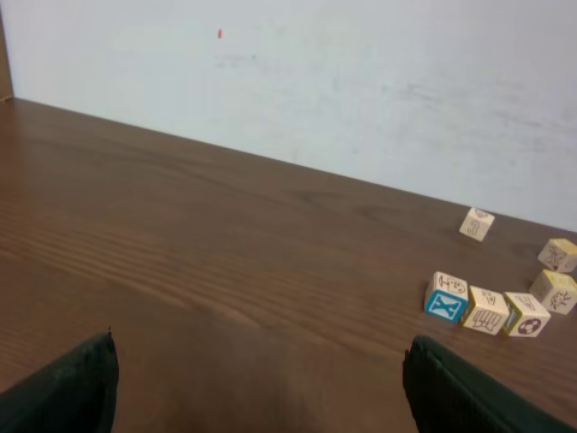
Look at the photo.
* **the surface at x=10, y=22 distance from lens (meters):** 0.577
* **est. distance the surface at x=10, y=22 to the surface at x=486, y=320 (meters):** 0.763
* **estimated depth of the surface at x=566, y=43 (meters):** 0.498
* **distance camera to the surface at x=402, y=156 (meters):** 0.591
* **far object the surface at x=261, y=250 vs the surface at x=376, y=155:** surface at x=376, y=155
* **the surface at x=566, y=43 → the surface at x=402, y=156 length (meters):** 0.231
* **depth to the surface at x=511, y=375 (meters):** 0.338
